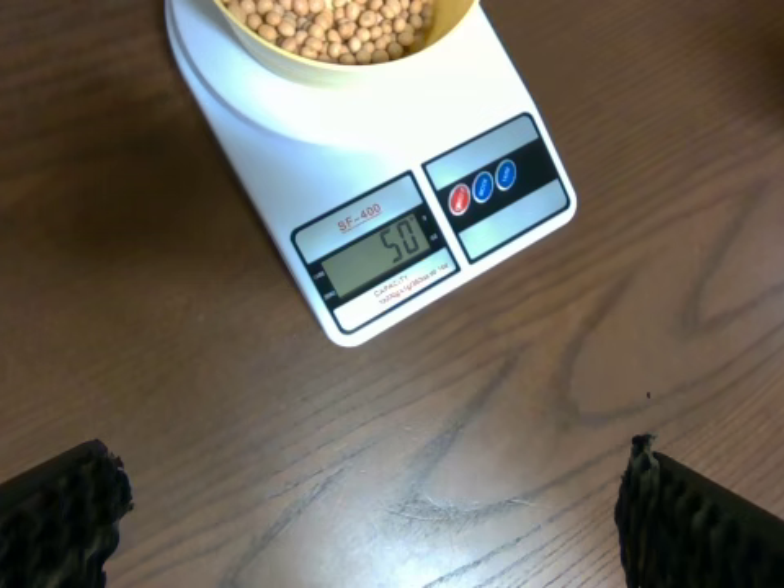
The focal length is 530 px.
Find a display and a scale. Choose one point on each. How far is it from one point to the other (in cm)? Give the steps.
Display: pixel (396, 244), depth ~ 25.4 cm
Scale: pixel (407, 182), depth ~ 25.5 cm
Gap in the image plane ~ 3.0 cm
Depth gap = 25.5 - 25.4 = 0.1 cm
Total distance = sqrt(gap in the image plane**2 + depth gap**2) = sqrt(3.0**2 + 0.1**2) = 3.0 cm
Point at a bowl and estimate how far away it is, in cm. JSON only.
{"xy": [312, 72], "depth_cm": 20.1}
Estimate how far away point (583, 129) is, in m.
0.304
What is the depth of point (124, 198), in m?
0.250
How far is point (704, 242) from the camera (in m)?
0.313
